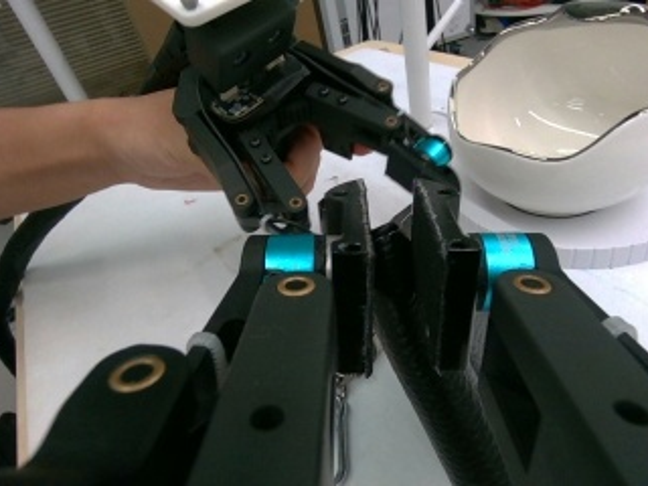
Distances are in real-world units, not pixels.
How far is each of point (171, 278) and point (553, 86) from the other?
0.302m

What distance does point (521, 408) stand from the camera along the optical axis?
68 millimetres

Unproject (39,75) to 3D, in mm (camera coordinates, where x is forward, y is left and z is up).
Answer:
(2141, 1326, 783)

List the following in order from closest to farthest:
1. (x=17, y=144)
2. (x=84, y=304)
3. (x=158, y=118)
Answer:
1. (x=158, y=118)
2. (x=17, y=144)
3. (x=84, y=304)

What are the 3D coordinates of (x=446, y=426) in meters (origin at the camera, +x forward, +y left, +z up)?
(0.121, -0.034, -0.051)

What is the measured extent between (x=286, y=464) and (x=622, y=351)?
1.78 inches

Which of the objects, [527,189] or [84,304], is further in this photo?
[84,304]

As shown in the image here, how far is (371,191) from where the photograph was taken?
1.173ft

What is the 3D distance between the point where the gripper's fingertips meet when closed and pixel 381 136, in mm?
107

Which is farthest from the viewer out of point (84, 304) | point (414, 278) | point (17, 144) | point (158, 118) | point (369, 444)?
point (84, 304)

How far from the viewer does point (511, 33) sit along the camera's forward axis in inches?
11.09

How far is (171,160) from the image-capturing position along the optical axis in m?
0.253

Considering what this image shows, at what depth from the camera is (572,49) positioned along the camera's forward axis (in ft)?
0.892

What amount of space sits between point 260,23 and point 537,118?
0.212 metres

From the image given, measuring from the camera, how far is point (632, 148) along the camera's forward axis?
20.4cm

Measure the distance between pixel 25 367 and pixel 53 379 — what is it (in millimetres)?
31

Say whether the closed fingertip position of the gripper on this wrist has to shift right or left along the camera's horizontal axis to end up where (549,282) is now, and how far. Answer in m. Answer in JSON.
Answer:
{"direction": "right", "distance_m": 0.021}

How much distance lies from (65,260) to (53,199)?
0.098 metres

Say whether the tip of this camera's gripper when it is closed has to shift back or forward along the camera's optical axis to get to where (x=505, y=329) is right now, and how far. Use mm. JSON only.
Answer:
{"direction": "back", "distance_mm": 43}

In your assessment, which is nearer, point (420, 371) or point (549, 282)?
point (549, 282)

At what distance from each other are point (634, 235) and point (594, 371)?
236 millimetres

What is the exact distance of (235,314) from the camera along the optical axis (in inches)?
3.03

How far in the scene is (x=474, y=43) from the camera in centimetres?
209.1

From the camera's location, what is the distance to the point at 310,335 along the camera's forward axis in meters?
0.062

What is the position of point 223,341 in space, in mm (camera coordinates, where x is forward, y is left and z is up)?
(74, 16, -16)

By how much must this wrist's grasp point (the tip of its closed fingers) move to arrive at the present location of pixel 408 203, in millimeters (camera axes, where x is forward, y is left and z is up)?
(224, -48, 37)

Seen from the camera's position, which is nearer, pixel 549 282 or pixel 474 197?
pixel 549 282
